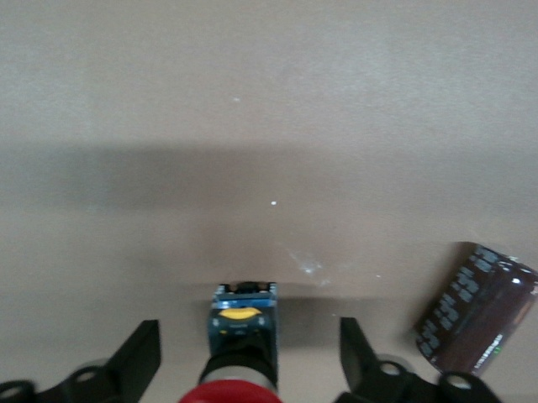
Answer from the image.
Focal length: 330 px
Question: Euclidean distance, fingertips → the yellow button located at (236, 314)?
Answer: About 1.5 inches

